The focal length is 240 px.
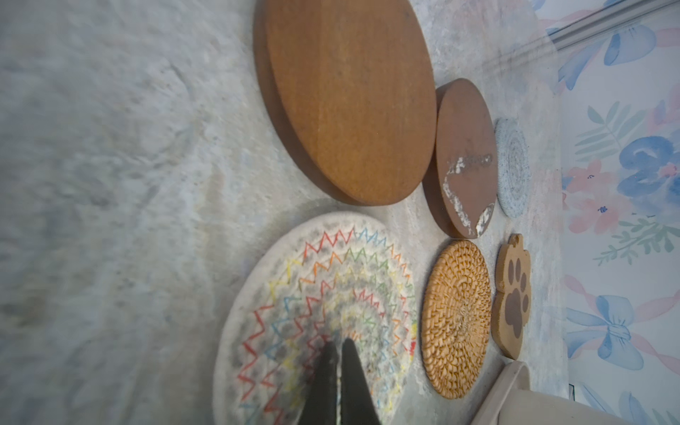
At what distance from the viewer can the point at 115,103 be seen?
0.202ft

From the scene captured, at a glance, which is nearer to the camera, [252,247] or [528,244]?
[252,247]

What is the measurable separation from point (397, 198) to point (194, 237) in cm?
8.9

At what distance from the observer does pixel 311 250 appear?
0.090 metres

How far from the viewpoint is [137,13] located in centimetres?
6.5

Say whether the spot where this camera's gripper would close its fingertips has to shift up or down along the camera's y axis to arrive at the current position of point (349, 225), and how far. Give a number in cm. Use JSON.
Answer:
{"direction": "up", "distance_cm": 4.8}

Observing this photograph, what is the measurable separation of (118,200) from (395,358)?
0.126m

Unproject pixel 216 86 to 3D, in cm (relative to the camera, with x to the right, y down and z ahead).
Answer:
(-3.8, -3.9, 7.6)

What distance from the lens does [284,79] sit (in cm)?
7.9

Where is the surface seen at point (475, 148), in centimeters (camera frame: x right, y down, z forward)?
(10.8, -5.0, 18.1)

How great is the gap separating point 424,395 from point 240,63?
0.641ft

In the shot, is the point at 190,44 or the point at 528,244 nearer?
the point at 190,44

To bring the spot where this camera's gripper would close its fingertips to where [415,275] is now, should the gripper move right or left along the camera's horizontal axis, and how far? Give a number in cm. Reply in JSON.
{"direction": "right", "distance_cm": 5.1}

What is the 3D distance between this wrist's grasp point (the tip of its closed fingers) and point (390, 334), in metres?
0.038

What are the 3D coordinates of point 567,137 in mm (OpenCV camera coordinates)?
(507, -164, 519)

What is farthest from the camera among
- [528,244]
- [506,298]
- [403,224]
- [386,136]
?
[528,244]

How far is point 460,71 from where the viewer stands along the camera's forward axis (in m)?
0.193

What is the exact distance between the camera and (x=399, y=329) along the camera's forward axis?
12.3 cm

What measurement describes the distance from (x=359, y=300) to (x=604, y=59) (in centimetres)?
71.1

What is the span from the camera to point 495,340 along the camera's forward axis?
0.233 metres

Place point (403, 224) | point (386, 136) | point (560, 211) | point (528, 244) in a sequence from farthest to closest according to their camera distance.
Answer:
point (560, 211)
point (528, 244)
point (403, 224)
point (386, 136)

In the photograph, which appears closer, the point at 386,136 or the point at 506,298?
the point at 386,136

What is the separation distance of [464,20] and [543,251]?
1.164 ft

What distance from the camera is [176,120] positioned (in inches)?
2.73

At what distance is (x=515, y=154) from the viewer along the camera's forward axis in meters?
0.264

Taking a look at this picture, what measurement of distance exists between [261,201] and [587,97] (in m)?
0.717

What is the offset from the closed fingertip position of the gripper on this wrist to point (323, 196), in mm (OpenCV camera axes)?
(-4, -60, 9)
